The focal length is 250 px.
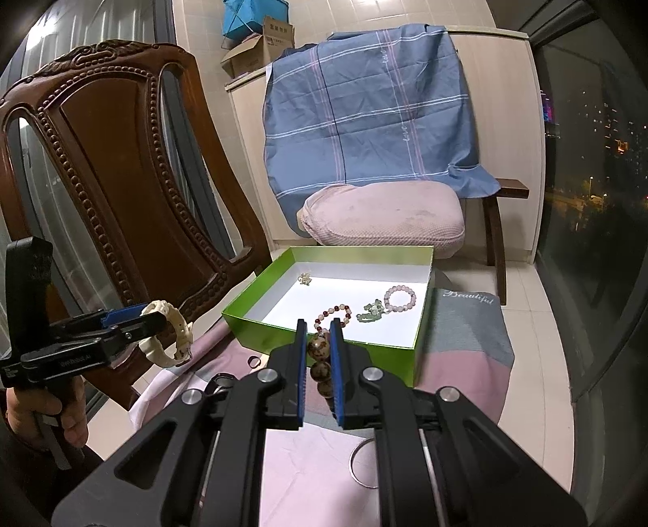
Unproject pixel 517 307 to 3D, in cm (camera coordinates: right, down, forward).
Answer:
(79.0, 17.7, 75.8)

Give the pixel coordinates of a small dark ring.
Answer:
(253, 360)

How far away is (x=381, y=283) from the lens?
424 millimetres

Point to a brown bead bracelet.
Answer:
(318, 348)

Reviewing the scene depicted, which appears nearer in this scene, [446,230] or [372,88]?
[446,230]

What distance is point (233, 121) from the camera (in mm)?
1208

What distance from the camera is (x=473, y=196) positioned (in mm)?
712

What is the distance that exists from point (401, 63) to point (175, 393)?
120.8 centimetres

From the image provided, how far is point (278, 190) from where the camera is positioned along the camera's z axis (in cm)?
105.2

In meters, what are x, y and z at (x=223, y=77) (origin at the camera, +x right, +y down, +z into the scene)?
(-0.564, -1.080, 1.067)

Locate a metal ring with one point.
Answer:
(364, 462)

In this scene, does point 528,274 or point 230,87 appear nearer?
point 528,274

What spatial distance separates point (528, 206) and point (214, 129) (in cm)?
121.4

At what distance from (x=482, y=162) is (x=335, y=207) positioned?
2.425 feet

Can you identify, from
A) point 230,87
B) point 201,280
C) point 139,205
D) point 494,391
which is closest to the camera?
point 494,391

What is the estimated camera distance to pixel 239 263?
435 millimetres

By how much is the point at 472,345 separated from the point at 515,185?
770mm

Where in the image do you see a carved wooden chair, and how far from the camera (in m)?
[134,182], 0.277 m

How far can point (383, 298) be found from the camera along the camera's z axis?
1.278ft

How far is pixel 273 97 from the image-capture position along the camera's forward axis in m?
0.997

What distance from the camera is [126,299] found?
0.264 metres
